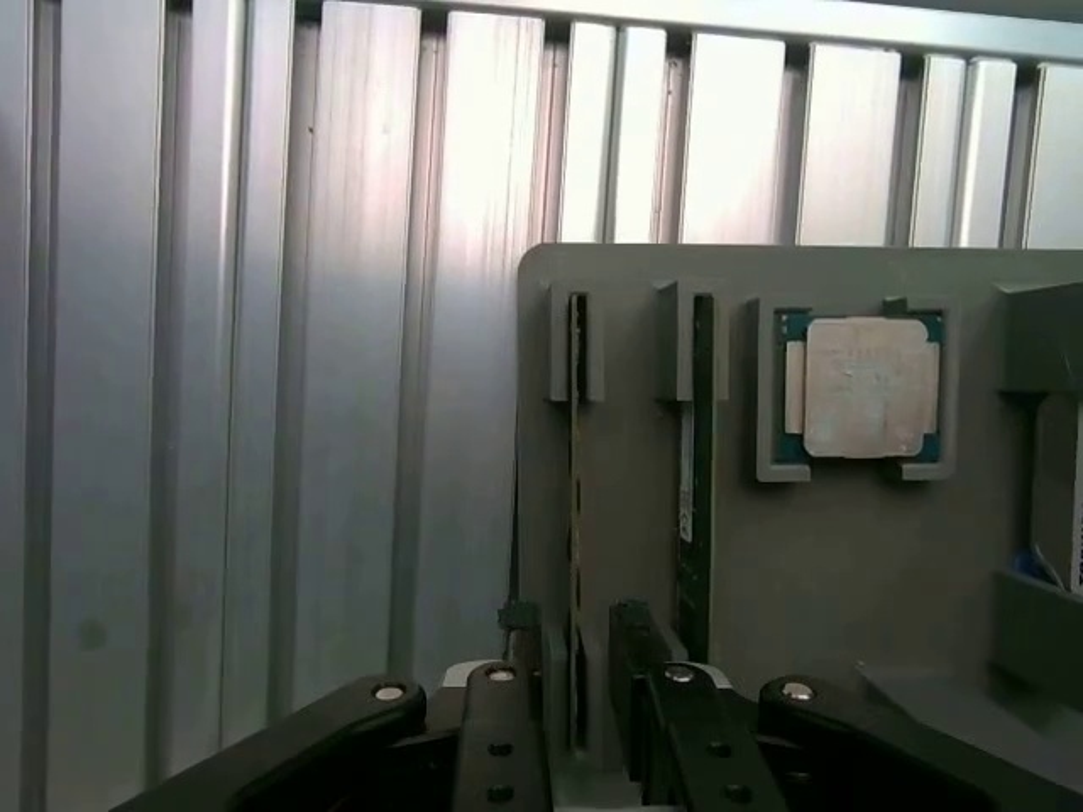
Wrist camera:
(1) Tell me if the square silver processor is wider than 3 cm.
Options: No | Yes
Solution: Yes
